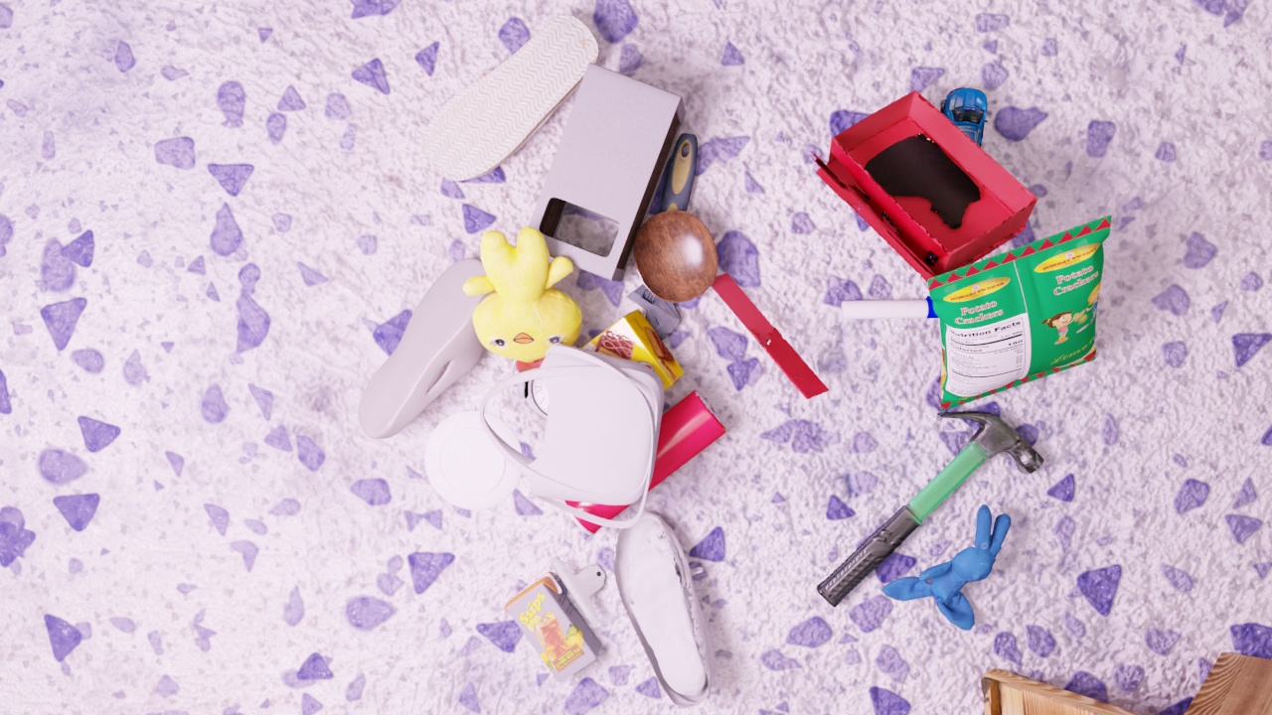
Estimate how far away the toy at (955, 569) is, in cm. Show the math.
Endpoints: (1006, 513), (956, 626)
Physical size ~ 15.4 cm
Apparent size = sqrt((1006 - 956)**2 + (626 - 513)**2) = 124 px
Focal length ~ 910 px
Distance from the camera = focal length * physical size / apparent size = 910 * 15.4 / 124 = 113.0 cm
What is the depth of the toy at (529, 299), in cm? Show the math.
Endpoints: (523, 228), (522, 370)
Physical size ~ 17.2 cm
Apparent size = sqrt((523 - 522)**2 + (370 - 228)**2) = 142 px
Distance from the camera = focal length * physical size / apparent size = 910 * 17.2 / 142 = 110.2 cm
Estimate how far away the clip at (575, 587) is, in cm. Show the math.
Endpoints: (588, 565), (588, 625)
Physical size ~ 8.0 cm
Apparent size = 625 - 565 = 60 px
Distance from the camera = focal length * physical size / apparent size = 910 * 8.0 / 60 = 121.3 cm
